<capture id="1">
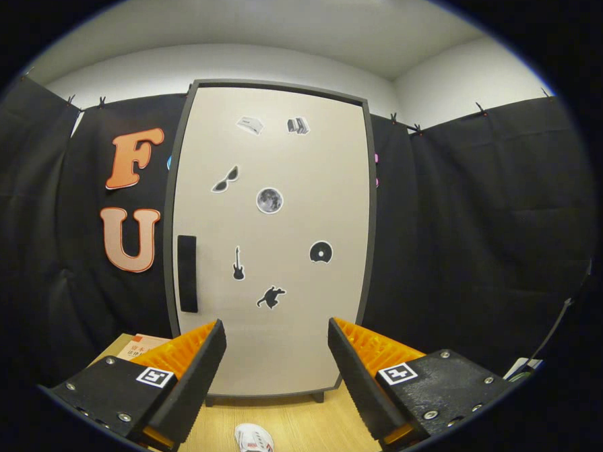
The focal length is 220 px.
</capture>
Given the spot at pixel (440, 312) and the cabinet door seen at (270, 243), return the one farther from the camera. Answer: spot at pixel (440, 312)
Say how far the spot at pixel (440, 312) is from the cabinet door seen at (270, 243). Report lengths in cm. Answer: 107.3
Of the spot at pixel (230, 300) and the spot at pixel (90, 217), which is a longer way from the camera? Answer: spot at pixel (90, 217)
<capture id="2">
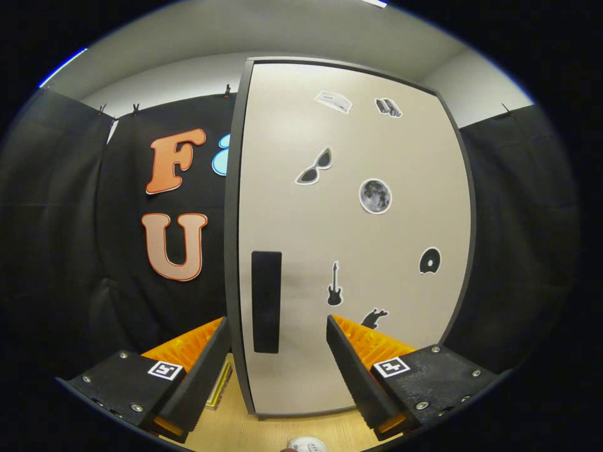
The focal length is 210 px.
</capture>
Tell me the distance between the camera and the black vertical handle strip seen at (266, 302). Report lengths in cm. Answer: 21.9
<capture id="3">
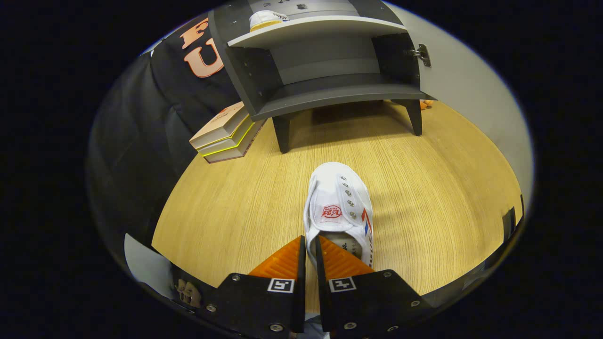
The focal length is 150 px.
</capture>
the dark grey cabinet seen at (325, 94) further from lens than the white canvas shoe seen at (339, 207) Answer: yes
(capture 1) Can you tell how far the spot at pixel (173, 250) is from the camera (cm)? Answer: 31.7
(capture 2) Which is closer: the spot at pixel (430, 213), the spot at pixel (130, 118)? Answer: spot at pixel (430, 213)
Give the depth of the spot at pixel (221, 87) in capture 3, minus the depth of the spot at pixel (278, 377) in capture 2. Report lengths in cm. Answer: 39.0
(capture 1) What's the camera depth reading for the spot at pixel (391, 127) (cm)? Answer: 112.3
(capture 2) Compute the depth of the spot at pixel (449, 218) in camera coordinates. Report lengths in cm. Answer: 25.8
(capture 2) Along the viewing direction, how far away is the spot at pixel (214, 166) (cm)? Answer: 74.7
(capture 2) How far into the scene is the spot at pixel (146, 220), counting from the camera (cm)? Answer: 69.3
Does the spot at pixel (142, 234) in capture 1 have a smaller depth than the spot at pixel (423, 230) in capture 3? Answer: no
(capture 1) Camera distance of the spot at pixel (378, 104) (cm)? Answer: 135.7
